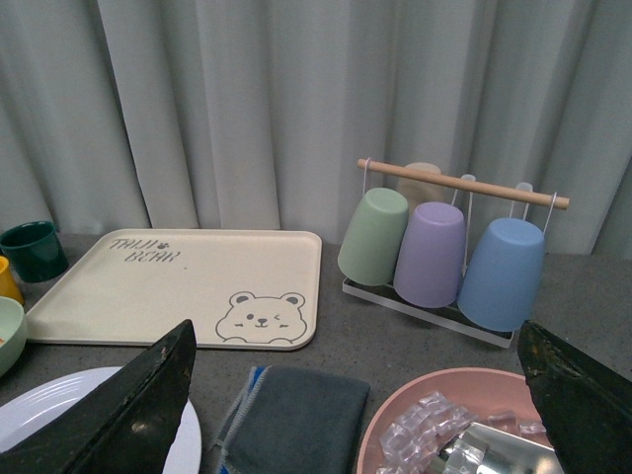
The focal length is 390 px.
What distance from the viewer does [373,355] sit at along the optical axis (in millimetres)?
467

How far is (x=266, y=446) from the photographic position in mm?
351

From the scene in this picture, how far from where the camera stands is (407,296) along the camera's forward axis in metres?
0.47

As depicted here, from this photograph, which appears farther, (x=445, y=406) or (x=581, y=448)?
(x=445, y=406)

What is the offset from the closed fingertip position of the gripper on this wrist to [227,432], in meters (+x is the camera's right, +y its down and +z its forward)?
(-0.093, 0.160, 0.275)

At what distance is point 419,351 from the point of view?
18.61 inches

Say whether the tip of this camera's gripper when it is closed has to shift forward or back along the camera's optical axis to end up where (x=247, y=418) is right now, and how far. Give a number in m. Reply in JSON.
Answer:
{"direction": "forward", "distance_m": 0.278}

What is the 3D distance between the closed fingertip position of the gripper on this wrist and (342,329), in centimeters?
41.7

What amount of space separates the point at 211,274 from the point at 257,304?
0.360 ft

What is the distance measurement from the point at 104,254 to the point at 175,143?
0.23 m

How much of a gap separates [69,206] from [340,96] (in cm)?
52.8

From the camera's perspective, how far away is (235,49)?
1.729ft

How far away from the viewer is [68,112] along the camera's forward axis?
1.931ft

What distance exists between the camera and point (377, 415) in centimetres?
28.8

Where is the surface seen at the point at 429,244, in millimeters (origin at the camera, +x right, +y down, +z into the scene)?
(121, 3, 424)

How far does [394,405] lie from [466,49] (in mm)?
456

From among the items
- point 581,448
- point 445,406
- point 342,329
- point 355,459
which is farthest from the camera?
point 342,329

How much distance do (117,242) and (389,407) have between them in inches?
22.91

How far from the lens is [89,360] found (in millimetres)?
464

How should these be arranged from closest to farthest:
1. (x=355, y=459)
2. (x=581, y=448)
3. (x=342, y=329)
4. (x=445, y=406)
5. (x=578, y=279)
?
(x=581, y=448) → (x=445, y=406) → (x=355, y=459) → (x=342, y=329) → (x=578, y=279)

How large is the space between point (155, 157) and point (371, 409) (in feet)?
1.58

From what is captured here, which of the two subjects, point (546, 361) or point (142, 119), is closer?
point (546, 361)

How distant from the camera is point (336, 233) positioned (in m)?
0.68

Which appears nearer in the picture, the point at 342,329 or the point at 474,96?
the point at 342,329

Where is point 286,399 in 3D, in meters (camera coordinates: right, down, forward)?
(-0.030, 0.158, 0.393)

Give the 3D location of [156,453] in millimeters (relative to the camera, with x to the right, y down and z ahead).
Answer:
(-33, 44, 81)

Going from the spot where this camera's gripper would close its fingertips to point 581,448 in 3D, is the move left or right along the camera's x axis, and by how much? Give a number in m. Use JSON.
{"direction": "right", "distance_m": 0.046}
